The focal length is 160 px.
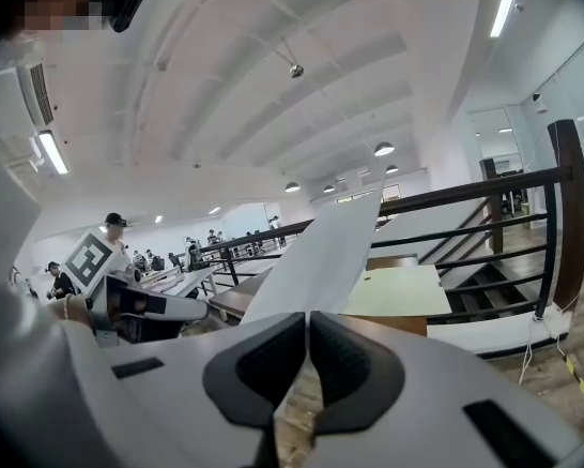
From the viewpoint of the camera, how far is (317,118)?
11.287 feet

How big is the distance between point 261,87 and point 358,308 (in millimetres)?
3568

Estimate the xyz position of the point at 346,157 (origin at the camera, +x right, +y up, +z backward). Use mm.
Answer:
(1905, 2749, -5310)

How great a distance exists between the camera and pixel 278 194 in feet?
18.694

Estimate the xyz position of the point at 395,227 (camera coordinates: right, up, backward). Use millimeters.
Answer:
(1424, 91, -1984)

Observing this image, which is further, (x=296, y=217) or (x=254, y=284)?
(x=296, y=217)

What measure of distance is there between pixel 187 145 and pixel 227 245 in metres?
3.288

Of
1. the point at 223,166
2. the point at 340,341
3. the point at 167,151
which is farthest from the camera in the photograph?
the point at 223,166

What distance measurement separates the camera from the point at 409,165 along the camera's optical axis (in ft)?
14.864

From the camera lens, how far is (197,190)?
4.525 metres

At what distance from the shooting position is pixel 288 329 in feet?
0.279

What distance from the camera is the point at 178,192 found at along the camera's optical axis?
424.5 centimetres

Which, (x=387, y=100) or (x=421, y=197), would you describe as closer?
(x=421, y=197)

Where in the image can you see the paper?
[326,251]

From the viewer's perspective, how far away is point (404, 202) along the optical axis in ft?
2.342

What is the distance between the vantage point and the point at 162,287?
133.1cm

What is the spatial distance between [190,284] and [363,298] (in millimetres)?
1474

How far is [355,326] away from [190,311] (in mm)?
192
